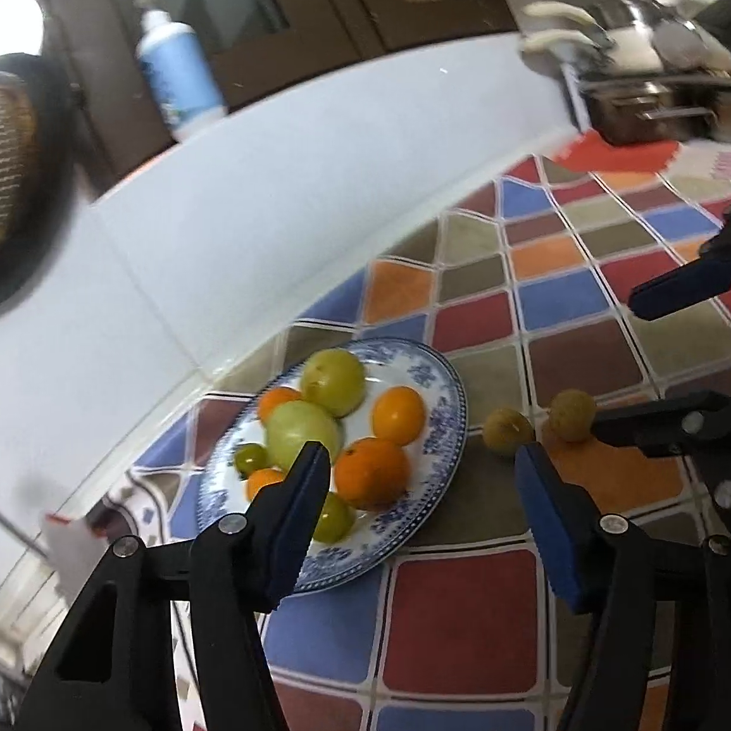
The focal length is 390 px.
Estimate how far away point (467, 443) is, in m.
0.221
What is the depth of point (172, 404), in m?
0.310
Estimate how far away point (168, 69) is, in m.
0.228
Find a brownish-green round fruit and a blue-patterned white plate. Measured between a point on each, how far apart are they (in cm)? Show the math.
Brownish-green round fruit: pixel (507, 429), depth ≈ 19.2 cm
Blue-patterned white plate: pixel (392, 361), depth ≈ 29.9 cm
Offset across the image ≈ 7.4 cm
Depth offset = 29.9 − 19.2 = 10.7 cm
Total distance = √(offset across the image² + depth offset²) = √(7.4² + 10.7²) = 13.0 cm
